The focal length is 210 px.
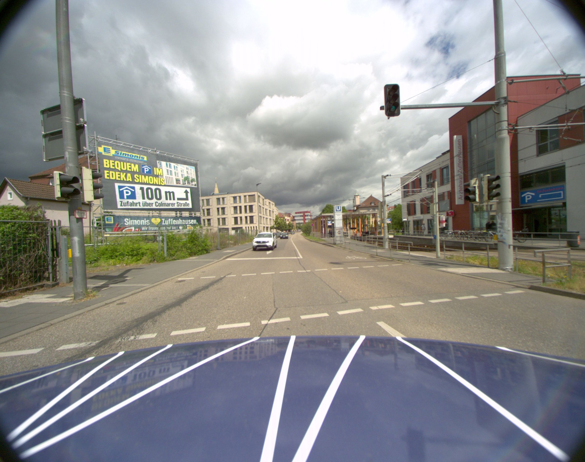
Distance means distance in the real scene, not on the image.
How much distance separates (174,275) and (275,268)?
413 centimetres

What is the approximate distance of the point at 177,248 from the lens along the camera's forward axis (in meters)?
12.3

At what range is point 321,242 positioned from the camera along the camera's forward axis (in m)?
26.5

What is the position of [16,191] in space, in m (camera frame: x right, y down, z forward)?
(-23.13, -3.49, 17.13)

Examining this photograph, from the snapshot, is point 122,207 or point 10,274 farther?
point 122,207

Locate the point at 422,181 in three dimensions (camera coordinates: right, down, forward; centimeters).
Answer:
(2321, -929, 3697)

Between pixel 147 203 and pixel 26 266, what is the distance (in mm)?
8982

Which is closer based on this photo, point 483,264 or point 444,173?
point 483,264

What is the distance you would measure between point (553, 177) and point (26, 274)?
1326 inches

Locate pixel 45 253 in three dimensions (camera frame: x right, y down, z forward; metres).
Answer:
(-7.26, 0.59, 6.02)

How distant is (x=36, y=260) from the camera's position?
232 inches

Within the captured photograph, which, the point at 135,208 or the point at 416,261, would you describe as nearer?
the point at 416,261

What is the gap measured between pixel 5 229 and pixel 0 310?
2.19m

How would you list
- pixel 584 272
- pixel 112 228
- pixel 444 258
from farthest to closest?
pixel 112 228, pixel 444 258, pixel 584 272

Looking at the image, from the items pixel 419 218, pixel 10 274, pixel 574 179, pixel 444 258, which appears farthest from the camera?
pixel 419 218

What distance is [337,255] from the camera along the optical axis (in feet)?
44.5

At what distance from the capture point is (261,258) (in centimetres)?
1303

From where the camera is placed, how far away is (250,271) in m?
8.73

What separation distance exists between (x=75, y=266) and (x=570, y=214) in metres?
31.0

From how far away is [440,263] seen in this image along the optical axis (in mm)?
9717

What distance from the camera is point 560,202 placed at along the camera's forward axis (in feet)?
58.6

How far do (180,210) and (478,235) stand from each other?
84.5 feet

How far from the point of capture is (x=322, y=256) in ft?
42.8
